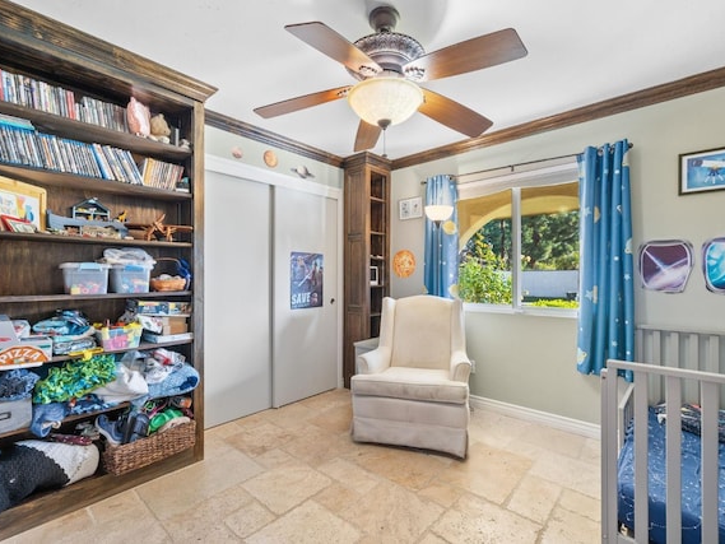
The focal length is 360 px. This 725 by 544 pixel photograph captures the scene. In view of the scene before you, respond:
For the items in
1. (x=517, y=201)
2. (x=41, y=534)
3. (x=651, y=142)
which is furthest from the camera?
(x=517, y=201)

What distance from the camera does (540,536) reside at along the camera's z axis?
5.35ft

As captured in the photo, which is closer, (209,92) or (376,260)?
(209,92)

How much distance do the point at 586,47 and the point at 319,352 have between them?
311 centimetres

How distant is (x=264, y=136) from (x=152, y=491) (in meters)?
2.64

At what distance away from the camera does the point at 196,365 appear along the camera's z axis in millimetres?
2319

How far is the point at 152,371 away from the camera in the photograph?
210 cm

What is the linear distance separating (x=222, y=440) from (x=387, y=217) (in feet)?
8.43

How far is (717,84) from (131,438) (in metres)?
4.03

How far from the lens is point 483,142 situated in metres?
3.20

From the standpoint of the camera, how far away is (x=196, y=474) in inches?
86.3

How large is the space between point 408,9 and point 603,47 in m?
1.13

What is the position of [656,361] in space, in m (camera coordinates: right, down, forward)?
(1.93, 0.58, 2.32)

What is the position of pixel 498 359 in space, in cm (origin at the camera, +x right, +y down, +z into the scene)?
(120, 77, 314)

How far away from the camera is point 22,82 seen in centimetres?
177

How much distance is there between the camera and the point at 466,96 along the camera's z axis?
2.46 m

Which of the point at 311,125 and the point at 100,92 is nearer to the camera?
the point at 100,92

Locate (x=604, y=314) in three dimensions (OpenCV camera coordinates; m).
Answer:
(1.70, 0.29, 2.50)

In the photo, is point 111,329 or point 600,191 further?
point 600,191

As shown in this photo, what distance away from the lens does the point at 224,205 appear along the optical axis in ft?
9.47

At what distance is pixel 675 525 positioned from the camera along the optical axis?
1215 mm

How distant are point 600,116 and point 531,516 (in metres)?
2.65

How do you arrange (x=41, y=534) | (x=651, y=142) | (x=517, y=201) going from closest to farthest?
1. (x=41, y=534)
2. (x=651, y=142)
3. (x=517, y=201)
